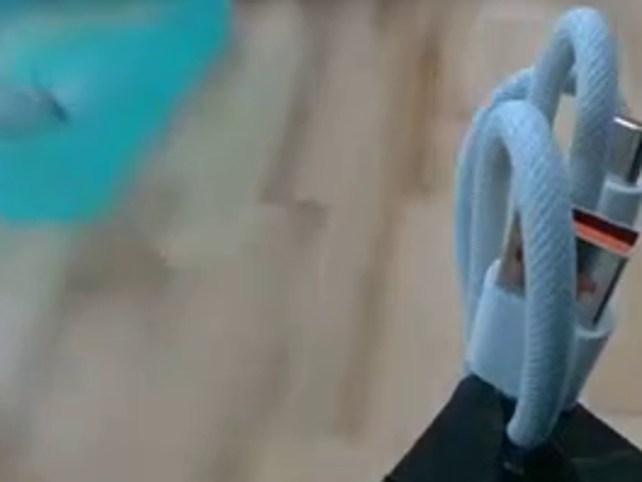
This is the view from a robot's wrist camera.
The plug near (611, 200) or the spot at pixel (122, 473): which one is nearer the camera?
The plug near (611, 200).
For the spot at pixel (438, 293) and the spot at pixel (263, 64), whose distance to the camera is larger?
The spot at pixel (263, 64).
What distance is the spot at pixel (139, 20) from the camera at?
658mm.
